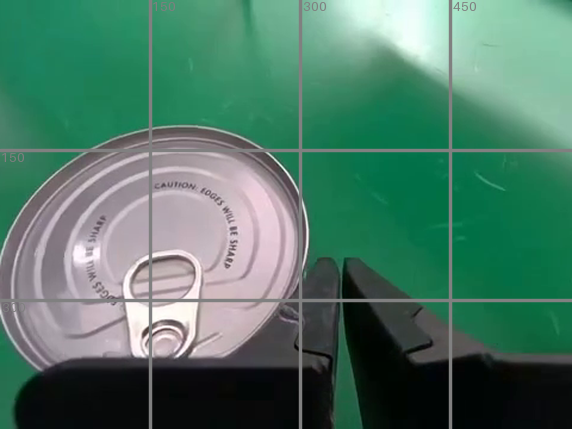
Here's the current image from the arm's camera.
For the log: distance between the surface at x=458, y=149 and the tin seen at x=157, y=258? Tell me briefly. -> About 17.5 cm apart.
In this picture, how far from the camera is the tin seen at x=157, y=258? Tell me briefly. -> 11.0 cm, roughly.
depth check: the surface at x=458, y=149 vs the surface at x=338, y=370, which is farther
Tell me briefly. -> The surface at x=458, y=149 is deeper.
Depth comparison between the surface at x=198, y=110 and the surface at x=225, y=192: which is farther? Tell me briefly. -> Farther: the surface at x=198, y=110
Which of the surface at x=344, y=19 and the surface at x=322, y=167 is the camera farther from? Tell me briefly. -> The surface at x=344, y=19 is the more distant one.
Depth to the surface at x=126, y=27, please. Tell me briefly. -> About 27.1 cm.
